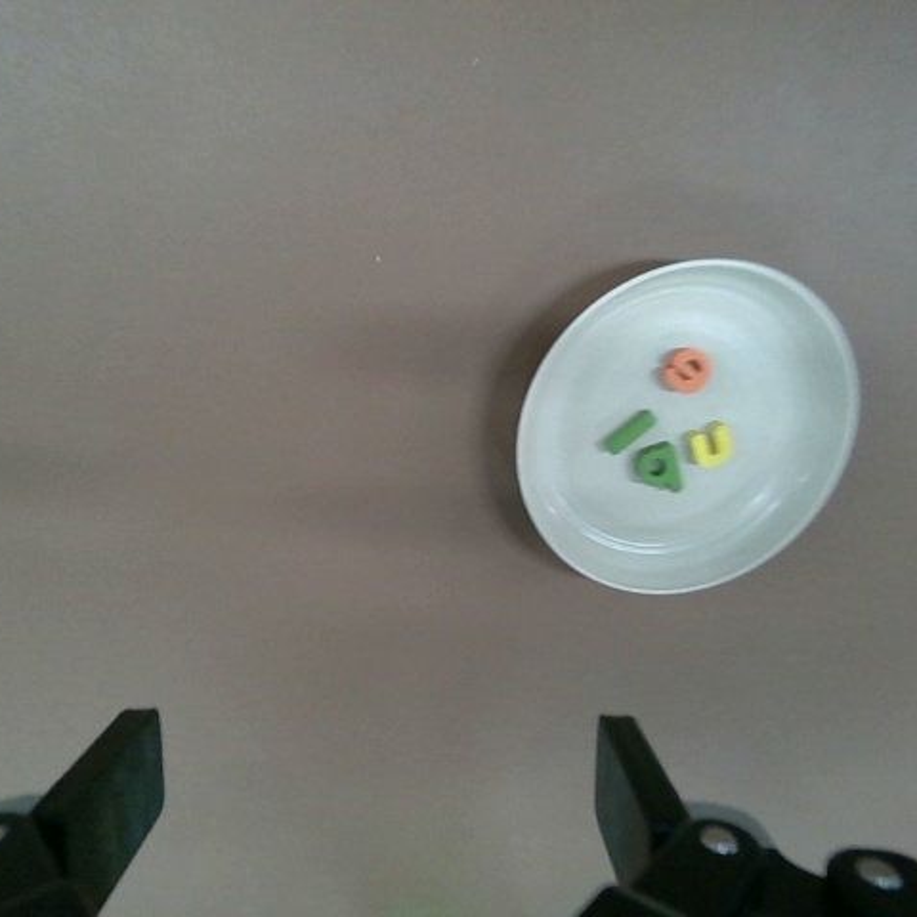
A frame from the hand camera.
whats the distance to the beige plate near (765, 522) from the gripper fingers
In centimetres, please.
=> My estimate: 36.0 centimetres.
